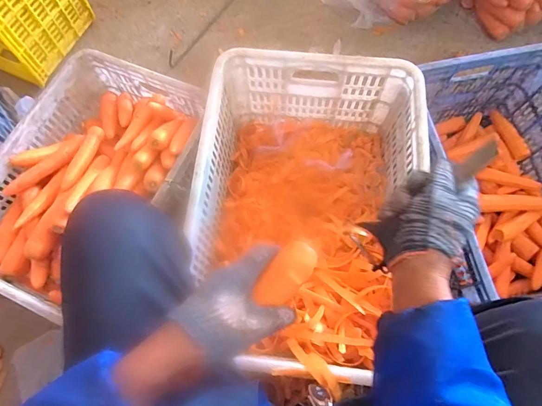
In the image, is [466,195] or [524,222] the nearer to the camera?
[466,195]

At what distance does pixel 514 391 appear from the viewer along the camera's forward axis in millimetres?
394

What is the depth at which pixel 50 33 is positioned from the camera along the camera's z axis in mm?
1123

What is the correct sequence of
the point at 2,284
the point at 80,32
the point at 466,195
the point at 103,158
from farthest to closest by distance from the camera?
the point at 80,32, the point at 103,158, the point at 2,284, the point at 466,195

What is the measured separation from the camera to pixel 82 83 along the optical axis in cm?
90.3

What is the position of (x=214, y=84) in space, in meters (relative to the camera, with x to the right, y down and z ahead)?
(-0.116, -0.244, 0.756)

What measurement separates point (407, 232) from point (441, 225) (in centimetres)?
3.4

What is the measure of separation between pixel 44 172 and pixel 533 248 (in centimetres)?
113.8

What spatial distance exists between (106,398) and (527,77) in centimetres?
109.1

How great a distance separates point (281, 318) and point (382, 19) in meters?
1.157

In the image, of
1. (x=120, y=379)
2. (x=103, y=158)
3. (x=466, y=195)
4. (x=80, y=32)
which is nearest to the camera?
(x=120, y=379)

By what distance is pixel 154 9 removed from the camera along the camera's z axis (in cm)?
130.2

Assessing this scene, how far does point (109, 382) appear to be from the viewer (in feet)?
1.038

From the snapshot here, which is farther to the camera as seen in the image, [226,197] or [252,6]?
[252,6]

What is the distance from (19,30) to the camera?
3.395 feet

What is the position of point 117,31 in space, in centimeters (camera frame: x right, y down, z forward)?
(-52.9, -59.2, 127.0)

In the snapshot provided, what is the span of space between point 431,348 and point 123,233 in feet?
1.166

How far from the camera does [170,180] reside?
2.396 ft

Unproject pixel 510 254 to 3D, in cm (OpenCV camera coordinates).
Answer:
(54.9, 11.8, 84.3)

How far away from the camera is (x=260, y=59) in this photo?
31.78 inches

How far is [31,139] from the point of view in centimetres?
80.6

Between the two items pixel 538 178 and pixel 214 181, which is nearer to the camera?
pixel 214 181

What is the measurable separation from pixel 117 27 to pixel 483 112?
3.976 feet
